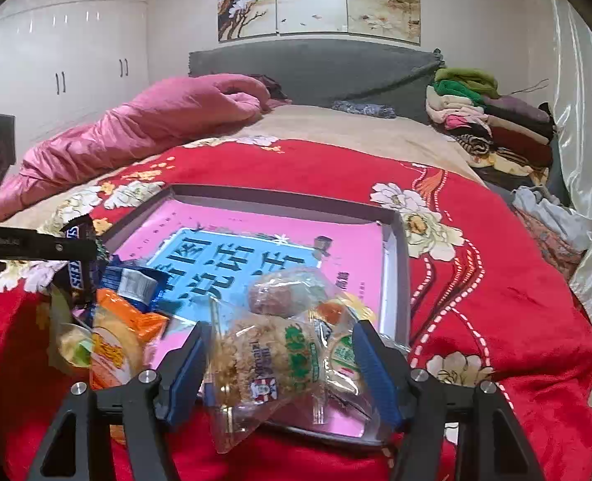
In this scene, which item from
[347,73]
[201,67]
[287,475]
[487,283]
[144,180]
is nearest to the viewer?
[287,475]

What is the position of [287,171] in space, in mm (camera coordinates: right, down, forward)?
(-14, -119, 431)

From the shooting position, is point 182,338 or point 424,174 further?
point 424,174

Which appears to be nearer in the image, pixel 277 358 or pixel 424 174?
pixel 277 358

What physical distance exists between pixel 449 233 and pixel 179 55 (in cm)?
285.5

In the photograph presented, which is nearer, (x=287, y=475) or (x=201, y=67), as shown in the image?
(x=287, y=475)

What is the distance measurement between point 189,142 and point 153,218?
59.6cm

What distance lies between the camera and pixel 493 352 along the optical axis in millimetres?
131

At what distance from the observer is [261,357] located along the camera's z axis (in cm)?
10.0

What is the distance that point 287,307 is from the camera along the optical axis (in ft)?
0.512

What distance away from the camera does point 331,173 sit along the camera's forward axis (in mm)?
429

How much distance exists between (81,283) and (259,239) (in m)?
0.180

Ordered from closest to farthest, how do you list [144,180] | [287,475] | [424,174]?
[287,475] → [144,180] → [424,174]

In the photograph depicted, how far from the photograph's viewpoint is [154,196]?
30.1 centimetres

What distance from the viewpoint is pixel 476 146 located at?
109.9cm

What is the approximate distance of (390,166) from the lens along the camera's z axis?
49.4 centimetres

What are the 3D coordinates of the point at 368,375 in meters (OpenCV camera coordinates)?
(0.029, 0.052, 0.088)

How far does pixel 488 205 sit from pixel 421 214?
210mm

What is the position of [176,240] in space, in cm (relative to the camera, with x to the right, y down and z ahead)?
(-13.3, -0.1, 26.4)

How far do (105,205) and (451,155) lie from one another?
36.71 inches

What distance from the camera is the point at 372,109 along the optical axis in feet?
4.838

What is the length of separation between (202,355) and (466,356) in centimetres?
16.9

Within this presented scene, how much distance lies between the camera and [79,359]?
108mm
